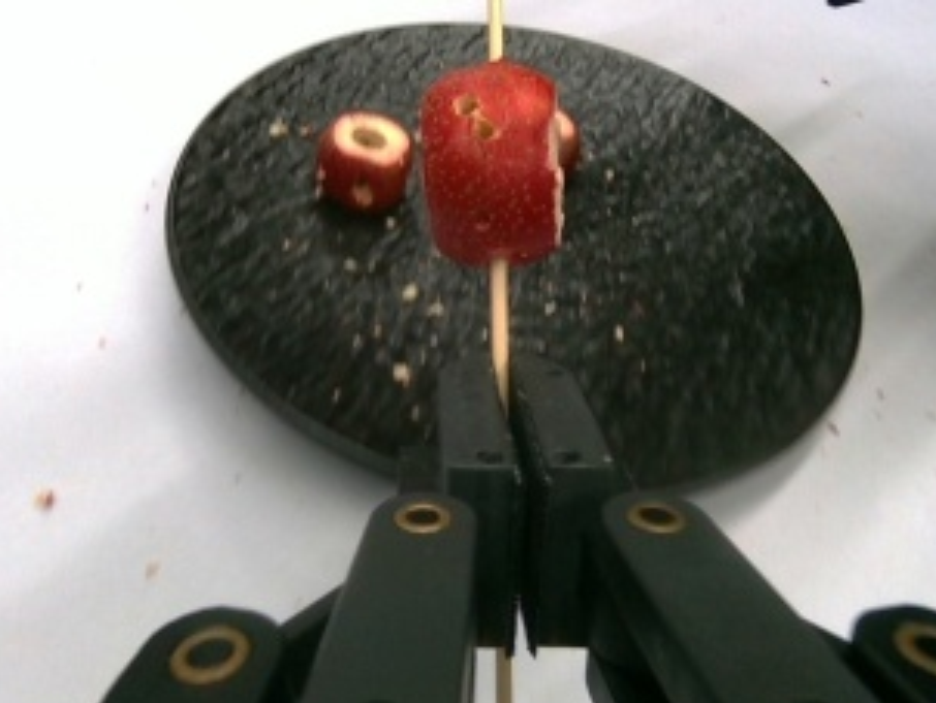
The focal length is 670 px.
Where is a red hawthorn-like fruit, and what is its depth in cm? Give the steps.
Position in the image: (491, 174)
Edge pixels: (492, 63), (492, 258)
Size in pixels = 258 − 63 = 195 px
Real size ≈ 2.6 cm
Depth = focal length × real size ÷ size in pixels = 670 × 2.6 ÷ 195 = 8.9 cm
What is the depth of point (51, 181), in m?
0.224
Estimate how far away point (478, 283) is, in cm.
20.3
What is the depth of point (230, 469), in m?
0.169
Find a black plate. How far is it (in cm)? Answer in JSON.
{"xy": [689, 301], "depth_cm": 20.4}
